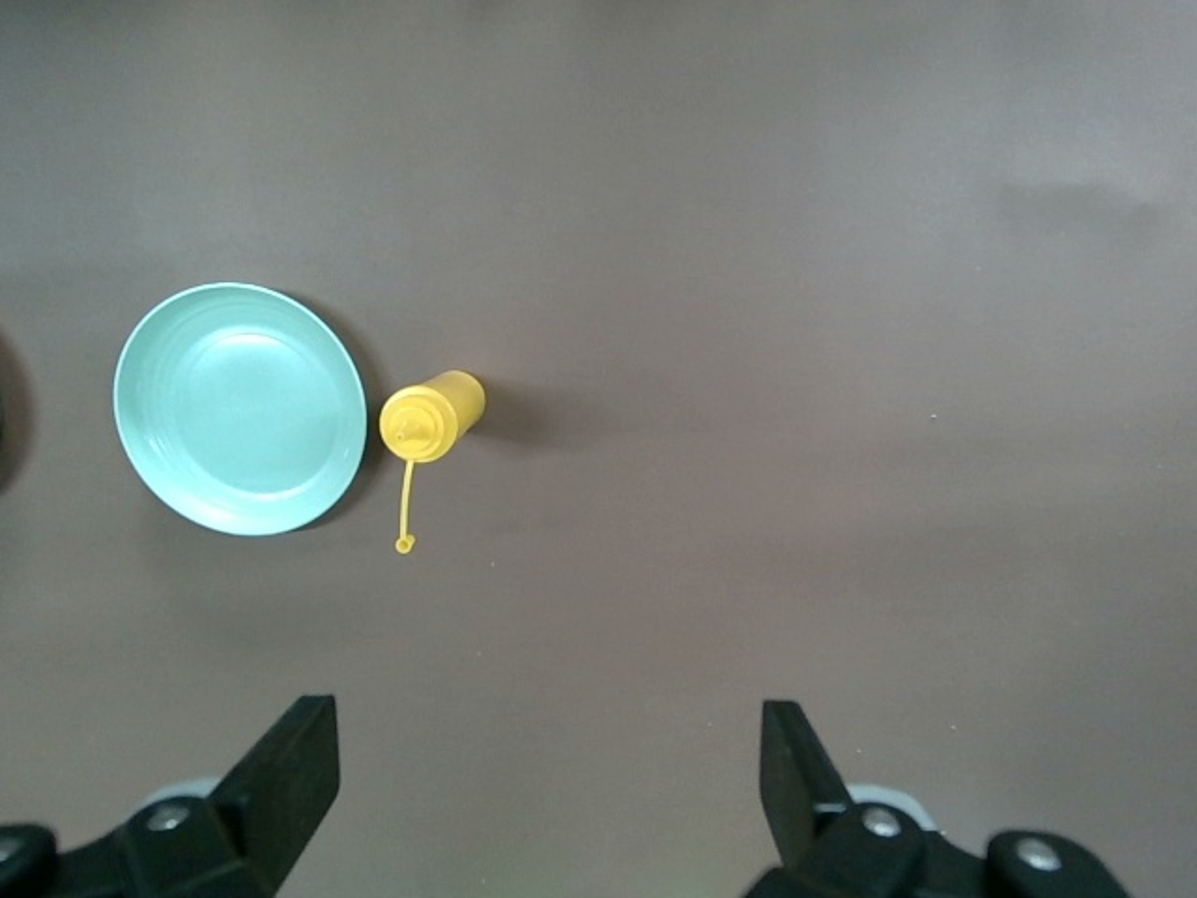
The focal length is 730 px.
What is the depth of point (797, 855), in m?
0.11
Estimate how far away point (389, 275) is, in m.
0.56
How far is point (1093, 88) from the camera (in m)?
0.53
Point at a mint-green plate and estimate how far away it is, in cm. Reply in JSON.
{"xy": [242, 408], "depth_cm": 58.2}
